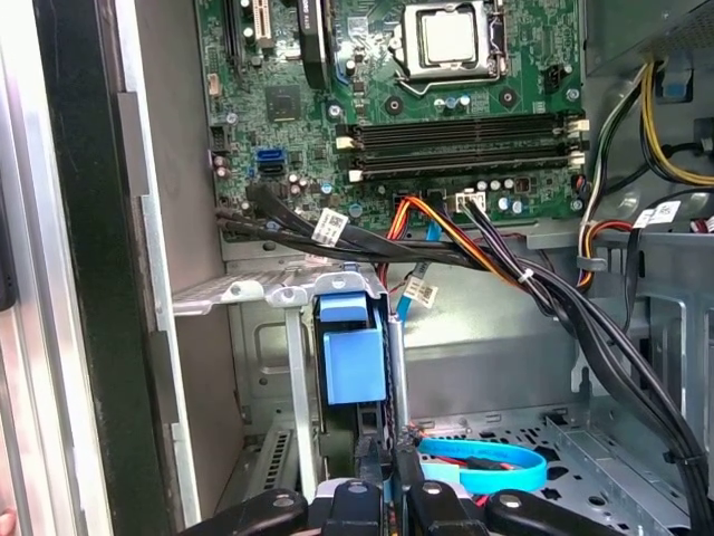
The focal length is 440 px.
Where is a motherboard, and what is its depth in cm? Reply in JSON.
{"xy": [350, 106], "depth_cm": 28.4}
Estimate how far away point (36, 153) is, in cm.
29.9
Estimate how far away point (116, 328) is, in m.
0.137
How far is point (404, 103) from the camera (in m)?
0.285
